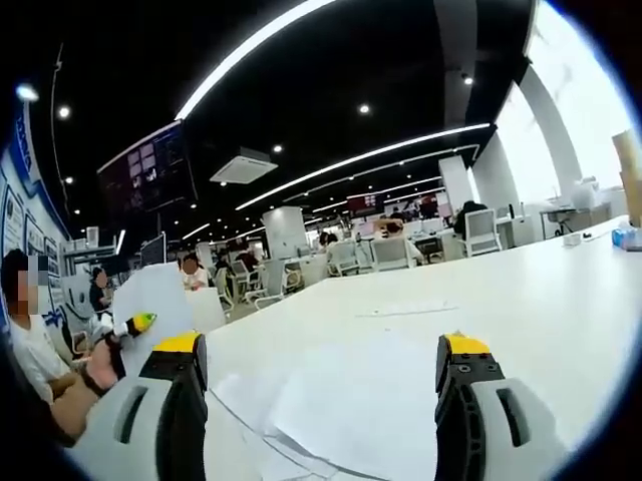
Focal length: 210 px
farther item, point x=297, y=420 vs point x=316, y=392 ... point x=316, y=392
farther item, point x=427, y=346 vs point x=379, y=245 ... point x=379, y=245
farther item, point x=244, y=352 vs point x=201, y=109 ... point x=201, y=109
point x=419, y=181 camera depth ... 221.5 inches
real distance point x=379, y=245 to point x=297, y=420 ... 93.4 inches
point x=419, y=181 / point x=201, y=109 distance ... 227.1 inches
